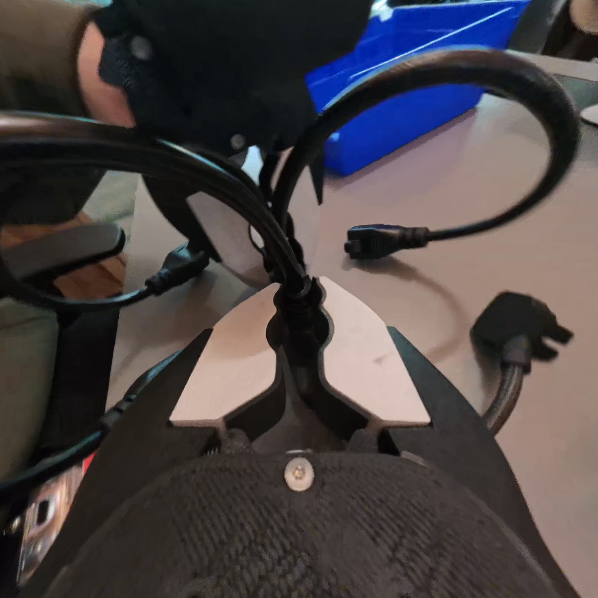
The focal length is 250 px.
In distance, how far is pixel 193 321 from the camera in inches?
8.98

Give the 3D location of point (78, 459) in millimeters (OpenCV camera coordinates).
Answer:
(-143, 104, 163)

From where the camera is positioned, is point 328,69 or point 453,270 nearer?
point 453,270

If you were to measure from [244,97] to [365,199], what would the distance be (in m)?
0.216

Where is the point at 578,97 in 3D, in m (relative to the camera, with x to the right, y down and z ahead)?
(0.387, -0.279, 0.347)

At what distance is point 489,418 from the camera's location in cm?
13.2

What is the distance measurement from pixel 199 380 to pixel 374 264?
19.5 centimetres

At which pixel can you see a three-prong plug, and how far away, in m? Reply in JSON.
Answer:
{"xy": [517, 323], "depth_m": 0.156}

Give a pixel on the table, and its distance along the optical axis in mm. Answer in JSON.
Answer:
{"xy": [453, 194], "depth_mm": 273}

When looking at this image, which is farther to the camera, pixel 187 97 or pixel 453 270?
pixel 453 270

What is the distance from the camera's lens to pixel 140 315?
243 millimetres

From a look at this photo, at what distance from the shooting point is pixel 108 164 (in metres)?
0.060

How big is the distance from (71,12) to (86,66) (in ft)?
0.072

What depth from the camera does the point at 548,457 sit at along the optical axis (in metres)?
0.132

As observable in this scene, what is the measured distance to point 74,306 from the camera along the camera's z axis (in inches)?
6.04

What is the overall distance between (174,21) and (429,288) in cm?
21.0

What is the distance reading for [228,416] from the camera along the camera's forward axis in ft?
0.211

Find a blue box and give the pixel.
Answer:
(404, 97)

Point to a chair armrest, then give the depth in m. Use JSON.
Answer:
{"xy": [64, 246], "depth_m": 0.351}

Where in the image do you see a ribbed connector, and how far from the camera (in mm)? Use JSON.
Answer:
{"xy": [375, 242], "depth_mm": 212}

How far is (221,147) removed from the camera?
11.4cm

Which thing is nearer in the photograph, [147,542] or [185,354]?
[147,542]
